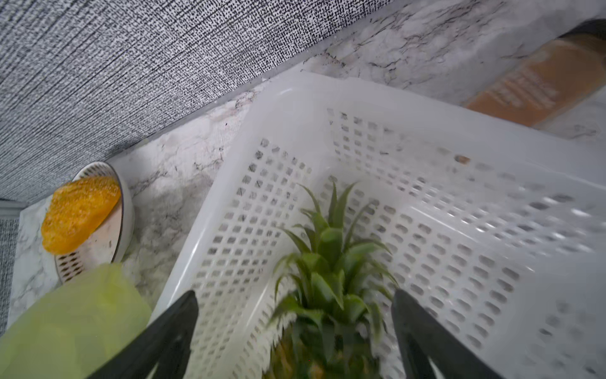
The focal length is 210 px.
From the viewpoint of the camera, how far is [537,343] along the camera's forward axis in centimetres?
15.5

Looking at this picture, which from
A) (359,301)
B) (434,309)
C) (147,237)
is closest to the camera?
(359,301)

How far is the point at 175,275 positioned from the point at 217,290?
42mm

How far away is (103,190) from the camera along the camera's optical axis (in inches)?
12.81

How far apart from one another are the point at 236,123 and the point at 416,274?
0.273 meters

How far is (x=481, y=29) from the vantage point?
0.654 feet

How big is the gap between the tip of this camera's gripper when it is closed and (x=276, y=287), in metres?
0.145

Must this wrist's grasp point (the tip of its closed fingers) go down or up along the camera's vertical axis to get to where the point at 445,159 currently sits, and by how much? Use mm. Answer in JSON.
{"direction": "up", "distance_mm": 64}

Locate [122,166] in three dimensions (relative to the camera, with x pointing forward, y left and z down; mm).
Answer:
(400, 327, -31)

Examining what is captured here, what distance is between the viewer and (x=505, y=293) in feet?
0.543

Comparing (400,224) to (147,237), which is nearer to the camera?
(400,224)

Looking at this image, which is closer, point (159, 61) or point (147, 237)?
point (159, 61)

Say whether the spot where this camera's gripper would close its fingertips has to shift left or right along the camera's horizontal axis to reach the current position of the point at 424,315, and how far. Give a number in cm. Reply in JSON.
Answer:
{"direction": "right", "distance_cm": 4.9}

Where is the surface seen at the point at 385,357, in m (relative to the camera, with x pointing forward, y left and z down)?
(0.190, -0.081, 0.145)

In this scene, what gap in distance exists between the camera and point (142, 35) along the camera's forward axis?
0.245 metres

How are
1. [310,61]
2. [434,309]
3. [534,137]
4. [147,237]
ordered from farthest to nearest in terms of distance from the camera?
[147,237] > [310,61] > [434,309] > [534,137]

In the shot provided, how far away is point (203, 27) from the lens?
246 mm

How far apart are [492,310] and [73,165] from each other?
0.710 m

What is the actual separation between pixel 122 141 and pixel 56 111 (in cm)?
9.5

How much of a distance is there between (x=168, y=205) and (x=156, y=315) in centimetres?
20.5

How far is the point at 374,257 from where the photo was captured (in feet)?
0.673

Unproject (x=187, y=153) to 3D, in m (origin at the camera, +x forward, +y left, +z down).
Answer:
(0.336, 0.171, -0.044)

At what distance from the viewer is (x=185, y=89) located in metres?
0.320

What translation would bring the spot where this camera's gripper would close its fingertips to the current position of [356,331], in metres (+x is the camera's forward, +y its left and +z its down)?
(0.045, -0.040, 0.041)

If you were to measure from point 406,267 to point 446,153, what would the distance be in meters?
0.118

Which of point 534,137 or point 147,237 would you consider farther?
point 147,237

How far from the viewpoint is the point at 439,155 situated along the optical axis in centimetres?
12.3
